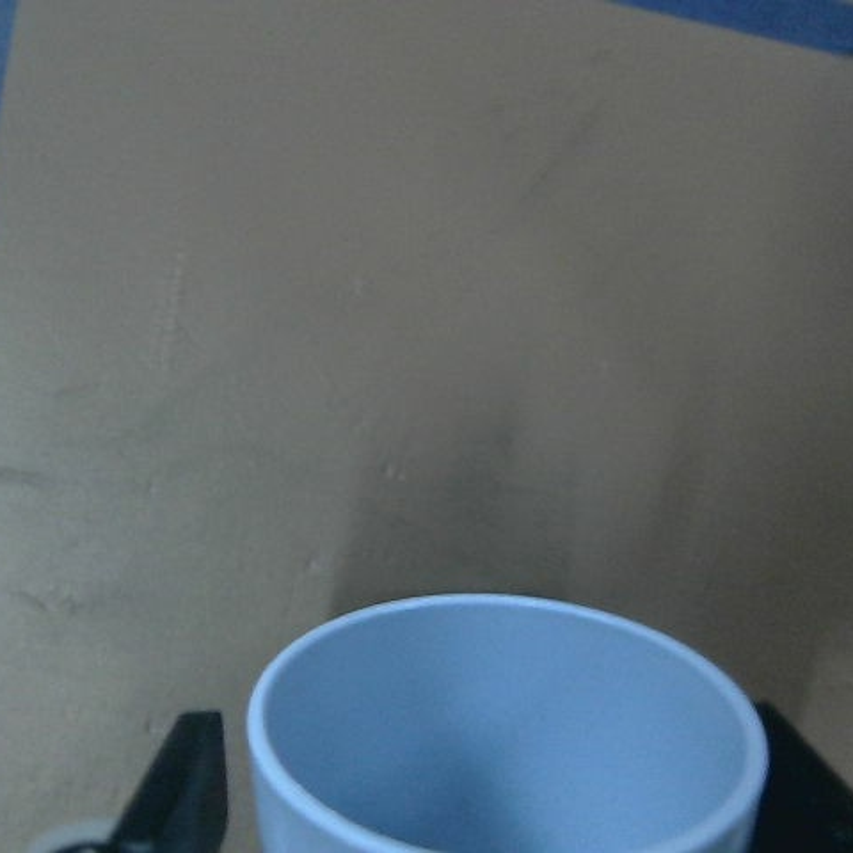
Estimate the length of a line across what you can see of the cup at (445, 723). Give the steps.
True size ≈ 8.9 cm
Endpoints: (247, 723), (759, 723)
Size in pixels = 759 - 247 = 512 px
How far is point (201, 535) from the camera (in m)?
0.171
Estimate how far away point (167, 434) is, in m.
0.169
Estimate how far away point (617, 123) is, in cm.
16.3
